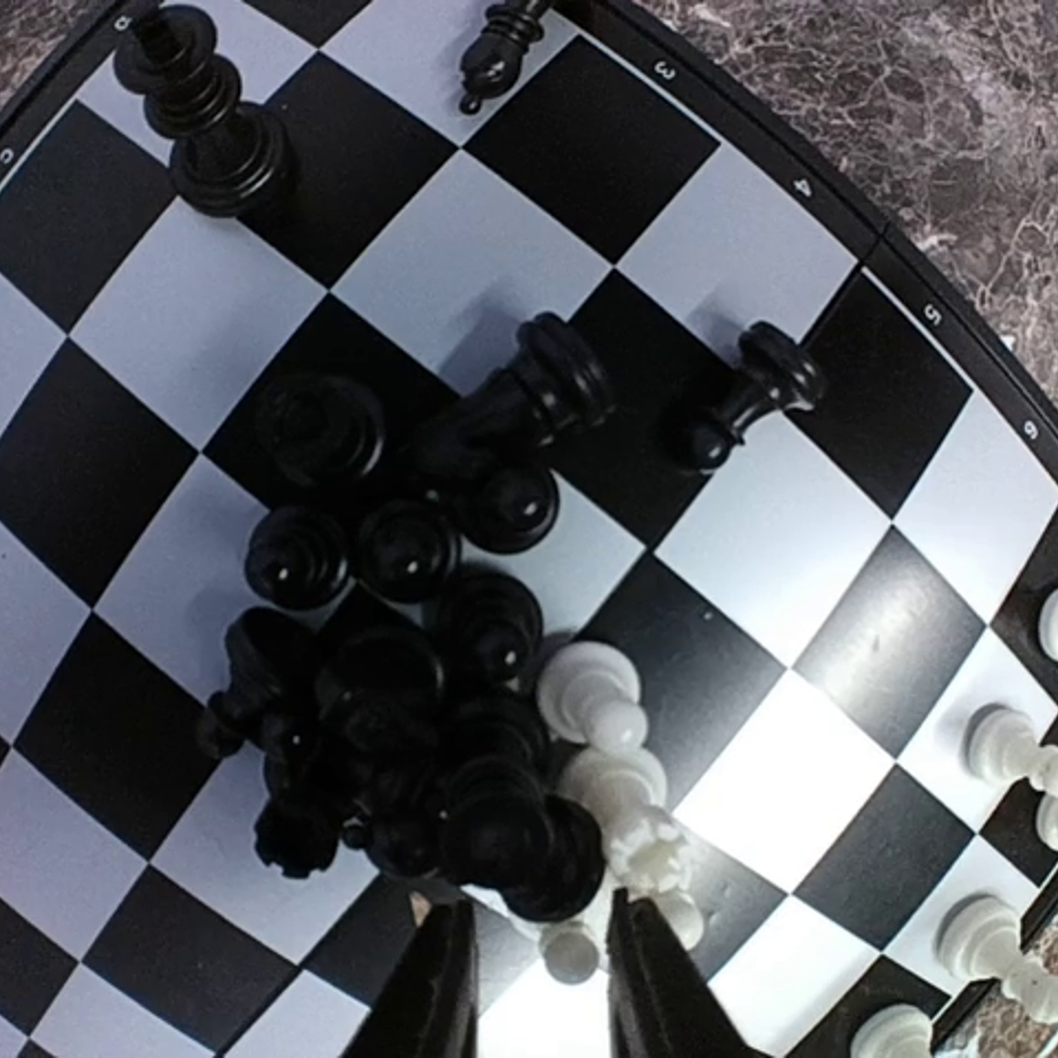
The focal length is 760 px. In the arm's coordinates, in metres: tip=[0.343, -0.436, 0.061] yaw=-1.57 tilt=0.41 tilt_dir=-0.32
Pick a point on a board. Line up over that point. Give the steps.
Board: pixel (56, 483)
Where the gripper would land: (541, 926)
Gap right in the picture ≈ -0.075 m
Gap up in the picture ≈ 0.063 m
Picture right, in the arm's axes = (cos(yaw), sin(yaw)) = (cos(-1.57), sin(-1.57)) = (0.001, -1.000)
Picture up, in the arm's axes = (-sin(yaw), cos(yaw)) = (1.000, 0.001)
Move = gap right · picture right + gap up · picture up = -0.075 · (0.001, -1.000) + 0.063 · (1.000, 0.001) = (0.063, 0.075) m
New position = tip + move = (0.343, -0.436) + (0.063, 0.075) = (0.406, -0.361) m
Length of the move = √(0.063² + 0.075²) = 0.098 m
Lined up before the move (within 0.02 m)? 0.098 ≥ 0.02, so no
